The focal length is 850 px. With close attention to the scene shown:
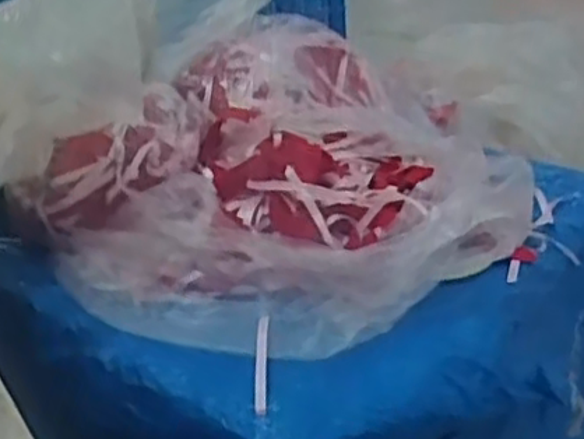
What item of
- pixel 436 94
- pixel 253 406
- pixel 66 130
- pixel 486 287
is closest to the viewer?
pixel 253 406

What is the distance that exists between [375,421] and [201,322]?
223mm

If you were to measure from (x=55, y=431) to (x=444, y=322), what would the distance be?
435 mm

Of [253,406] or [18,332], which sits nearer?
[253,406]

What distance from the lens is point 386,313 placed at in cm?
88.1

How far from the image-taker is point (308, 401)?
773mm

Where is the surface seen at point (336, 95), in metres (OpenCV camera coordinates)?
(0.061, -0.171, 1.173)

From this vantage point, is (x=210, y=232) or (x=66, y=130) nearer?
(x=210, y=232)

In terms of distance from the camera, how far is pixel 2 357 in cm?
94.2

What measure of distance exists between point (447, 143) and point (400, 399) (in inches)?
13.72

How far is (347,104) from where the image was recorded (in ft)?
3.775

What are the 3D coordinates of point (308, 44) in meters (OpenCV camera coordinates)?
(0.023, -0.248, 1.199)

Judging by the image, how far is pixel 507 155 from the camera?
99.3cm

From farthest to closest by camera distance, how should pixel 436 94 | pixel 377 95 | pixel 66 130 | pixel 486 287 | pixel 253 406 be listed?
pixel 436 94 > pixel 377 95 > pixel 66 130 > pixel 486 287 > pixel 253 406

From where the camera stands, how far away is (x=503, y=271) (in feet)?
3.000

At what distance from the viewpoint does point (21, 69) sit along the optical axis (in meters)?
0.896

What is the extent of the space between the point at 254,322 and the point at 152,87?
0.370m

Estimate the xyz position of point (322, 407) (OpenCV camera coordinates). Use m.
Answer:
(0.027, 0.171, 0.767)

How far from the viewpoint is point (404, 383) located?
79.7 centimetres

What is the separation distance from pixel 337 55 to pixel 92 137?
39.6 cm

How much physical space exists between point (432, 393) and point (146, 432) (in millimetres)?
291

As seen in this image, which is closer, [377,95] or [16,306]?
[16,306]

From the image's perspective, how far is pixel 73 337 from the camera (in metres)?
0.901
